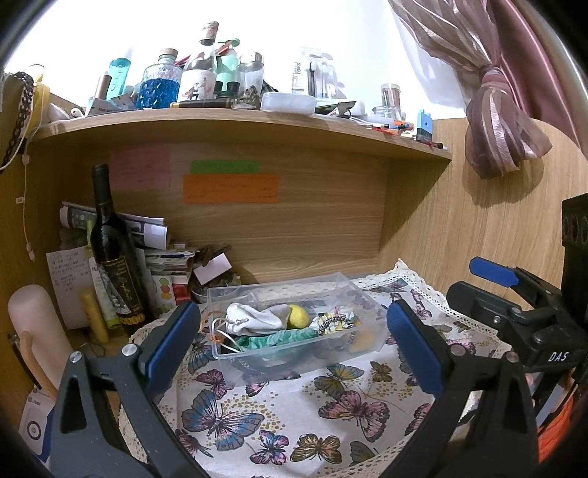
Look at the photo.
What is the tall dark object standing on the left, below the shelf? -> It is a dark glass bottle with a label.
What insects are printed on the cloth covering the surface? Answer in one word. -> Butterflies
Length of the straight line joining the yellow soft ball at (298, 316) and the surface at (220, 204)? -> 282 mm
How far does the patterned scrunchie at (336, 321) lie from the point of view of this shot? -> 338 mm
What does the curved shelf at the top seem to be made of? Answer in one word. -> Wood
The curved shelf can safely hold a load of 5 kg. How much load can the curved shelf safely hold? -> 5 kg
